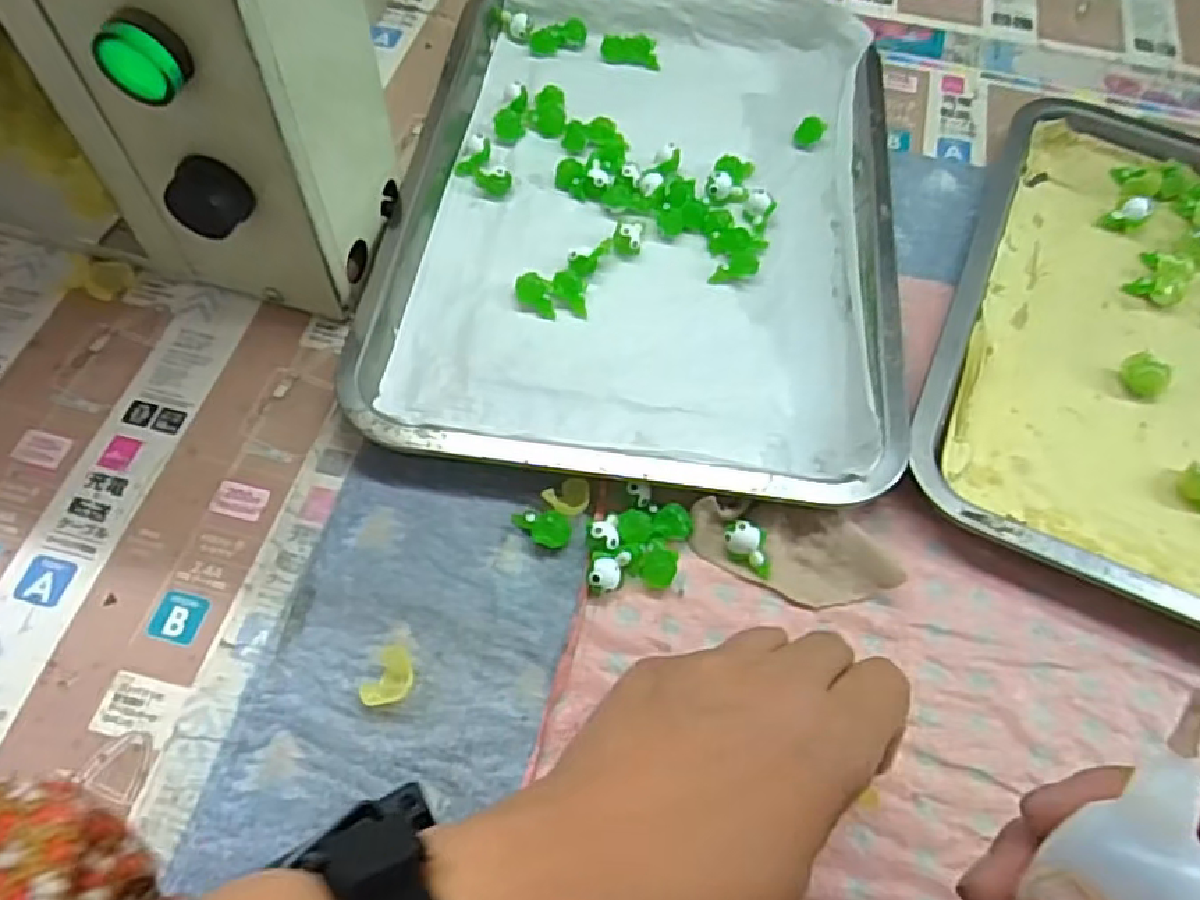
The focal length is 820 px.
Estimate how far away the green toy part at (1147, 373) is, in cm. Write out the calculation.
Endpoints: (1117, 375), (1171, 375)
True size ~ 2.7 cm
Apparent size = 1171 - 1117 = 54 px
Depth = focal length * true size / apparent size = 820 * 2.7 / 54 = 41.0 cm
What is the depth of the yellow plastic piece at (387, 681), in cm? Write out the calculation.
Endpoints: (407, 644), (367, 708)
True size ~ 3.0 cm
Apparent size = sqrt((407 - 367)**2 + (708 - 644)**2) = 75 px
Depth = focal length * true size / apparent size = 820 * 3.0 / 75 = 32.8 cm
